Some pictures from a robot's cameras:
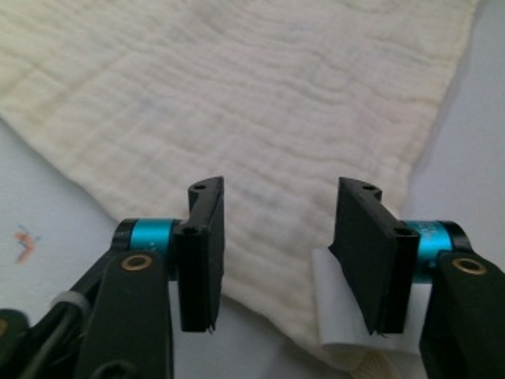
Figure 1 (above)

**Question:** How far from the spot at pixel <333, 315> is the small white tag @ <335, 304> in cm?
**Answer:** Taking depth into account, the small white tag @ <335, 304> and the spot at pixel <333, 315> are 0.3 cm apart.

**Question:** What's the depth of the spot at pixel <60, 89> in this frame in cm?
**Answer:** Seen from the camera, the spot at pixel <60, 89> lies at a depth of 14.5 cm.

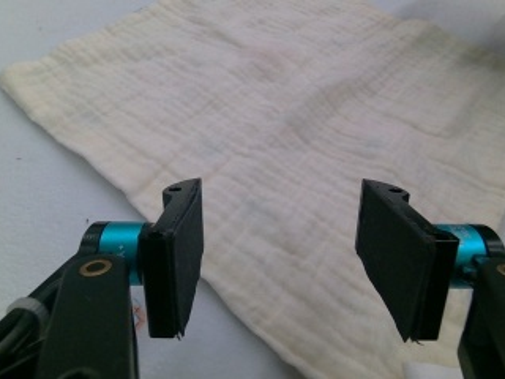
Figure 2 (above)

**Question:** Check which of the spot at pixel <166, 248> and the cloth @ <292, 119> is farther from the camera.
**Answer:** Between the spot at pixel <166, 248> and the cloth @ <292, 119>, the more distant from the lens is the cloth @ <292, 119>.

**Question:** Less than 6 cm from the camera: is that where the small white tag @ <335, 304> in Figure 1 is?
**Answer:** Nope

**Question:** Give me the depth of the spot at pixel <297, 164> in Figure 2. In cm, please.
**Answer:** The camera is separated from the spot at pixel <297, 164> in Figure 2 by 19.3 cm.

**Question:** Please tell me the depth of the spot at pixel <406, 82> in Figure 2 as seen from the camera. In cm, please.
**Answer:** The distance between the lens and the spot at pixel <406, 82> in Figure 2 is 25.2 cm.

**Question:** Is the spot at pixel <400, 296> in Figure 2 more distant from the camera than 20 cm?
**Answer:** Nope

